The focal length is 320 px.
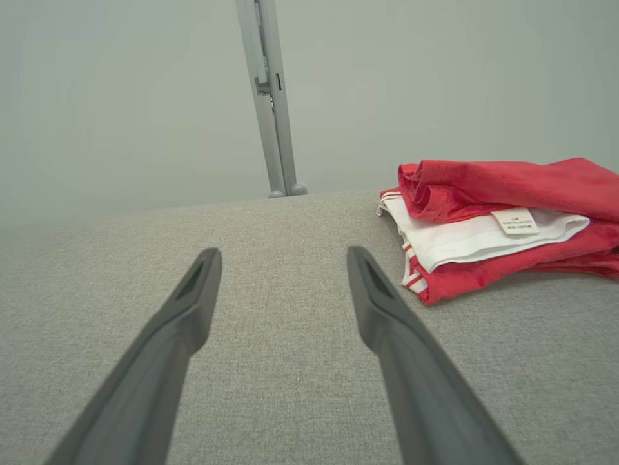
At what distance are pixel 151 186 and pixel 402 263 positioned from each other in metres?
0.68

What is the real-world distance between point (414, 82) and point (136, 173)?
669 millimetres

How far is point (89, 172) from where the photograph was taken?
0.74 meters

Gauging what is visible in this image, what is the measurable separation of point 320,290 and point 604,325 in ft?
0.65

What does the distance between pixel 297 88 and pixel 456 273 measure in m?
0.56

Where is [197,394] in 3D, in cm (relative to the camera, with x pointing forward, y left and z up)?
(20.5, 7.4, -10.8)

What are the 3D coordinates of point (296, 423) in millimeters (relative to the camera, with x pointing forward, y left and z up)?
(189, 8, -113)

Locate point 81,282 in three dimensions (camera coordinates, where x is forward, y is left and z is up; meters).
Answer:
(0.314, 0.245, -0.054)

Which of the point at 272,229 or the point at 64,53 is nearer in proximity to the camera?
the point at 272,229

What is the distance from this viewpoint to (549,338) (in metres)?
0.23

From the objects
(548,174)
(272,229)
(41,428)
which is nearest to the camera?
(41,428)

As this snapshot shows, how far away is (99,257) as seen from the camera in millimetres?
352

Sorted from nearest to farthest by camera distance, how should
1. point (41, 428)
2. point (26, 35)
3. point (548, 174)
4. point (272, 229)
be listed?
point (41, 428)
point (548, 174)
point (272, 229)
point (26, 35)

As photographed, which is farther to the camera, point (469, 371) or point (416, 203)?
point (416, 203)

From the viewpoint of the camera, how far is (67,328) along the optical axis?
0.26 meters

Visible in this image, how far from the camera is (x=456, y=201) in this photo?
28.1cm

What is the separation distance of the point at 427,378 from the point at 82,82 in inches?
33.21

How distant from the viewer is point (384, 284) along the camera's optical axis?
9.0 centimetres

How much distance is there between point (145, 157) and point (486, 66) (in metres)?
0.77

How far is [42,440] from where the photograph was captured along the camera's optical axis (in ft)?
0.60

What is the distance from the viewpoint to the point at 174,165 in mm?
736

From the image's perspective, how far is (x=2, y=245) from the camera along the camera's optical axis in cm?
41.9

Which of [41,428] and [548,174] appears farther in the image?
[548,174]
